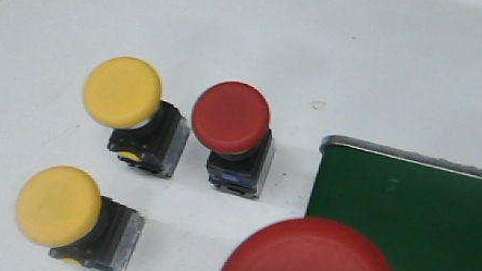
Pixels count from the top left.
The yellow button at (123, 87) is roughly 4 centimetres across.
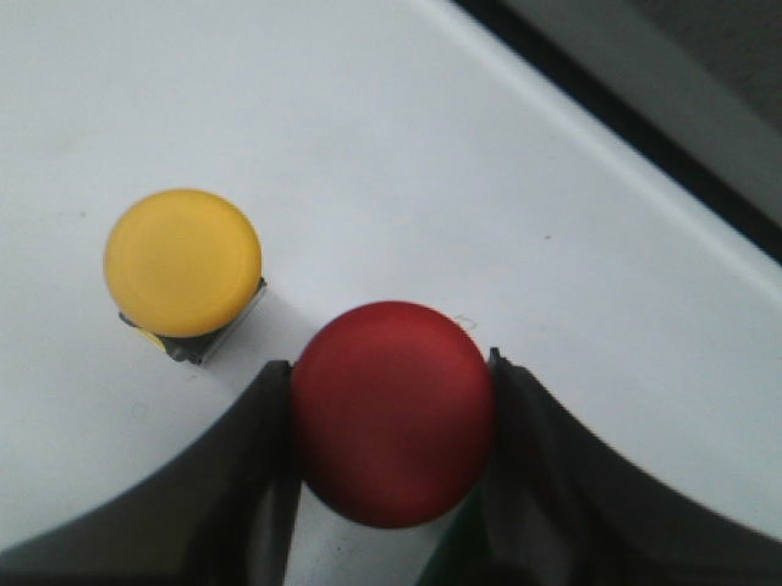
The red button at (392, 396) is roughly 4 centimetres across.
